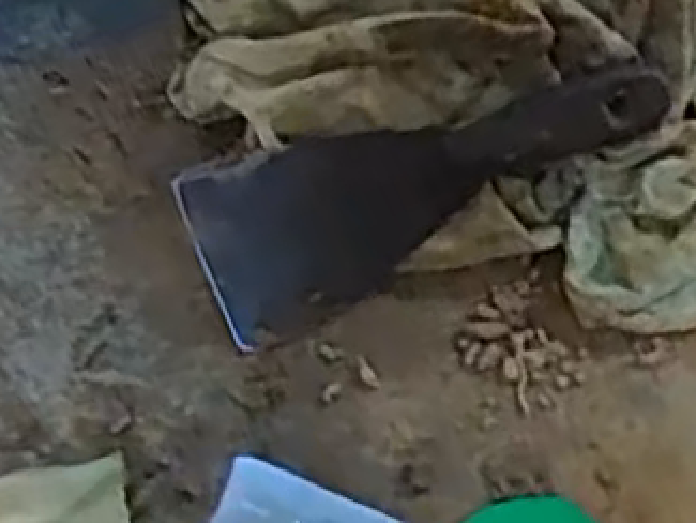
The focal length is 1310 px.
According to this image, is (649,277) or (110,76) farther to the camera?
(110,76)

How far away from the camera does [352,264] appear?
51.0 cm

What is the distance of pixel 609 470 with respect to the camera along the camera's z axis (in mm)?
483

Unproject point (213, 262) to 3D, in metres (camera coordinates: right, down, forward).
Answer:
(-0.052, 0.000, 0.502)

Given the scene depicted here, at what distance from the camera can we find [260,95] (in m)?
0.500

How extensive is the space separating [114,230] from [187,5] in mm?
104

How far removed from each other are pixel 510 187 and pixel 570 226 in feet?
0.094

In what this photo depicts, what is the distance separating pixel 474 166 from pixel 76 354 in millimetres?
172

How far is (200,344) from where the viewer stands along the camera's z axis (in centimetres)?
51.3

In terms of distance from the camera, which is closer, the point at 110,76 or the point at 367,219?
the point at 367,219

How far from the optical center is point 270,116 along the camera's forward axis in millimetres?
502

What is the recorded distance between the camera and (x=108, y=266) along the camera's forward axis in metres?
0.527

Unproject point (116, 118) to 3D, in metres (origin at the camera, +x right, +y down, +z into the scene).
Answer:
(-0.100, -0.062, 0.564)

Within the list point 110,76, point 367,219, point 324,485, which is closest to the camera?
point 324,485

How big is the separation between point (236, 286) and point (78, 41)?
0.140 metres

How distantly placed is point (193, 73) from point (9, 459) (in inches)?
6.53

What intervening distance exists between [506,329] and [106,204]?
17.5 cm

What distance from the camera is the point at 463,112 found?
0.514 metres

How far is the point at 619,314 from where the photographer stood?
0.505 m

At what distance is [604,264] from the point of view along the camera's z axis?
20.43 inches

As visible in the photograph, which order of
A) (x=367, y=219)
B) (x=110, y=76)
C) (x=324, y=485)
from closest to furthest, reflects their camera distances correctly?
(x=324, y=485) < (x=367, y=219) < (x=110, y=76)

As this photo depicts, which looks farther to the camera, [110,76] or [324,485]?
[110,76]

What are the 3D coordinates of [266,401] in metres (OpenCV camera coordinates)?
(-0.031, 0.054, 0.499)
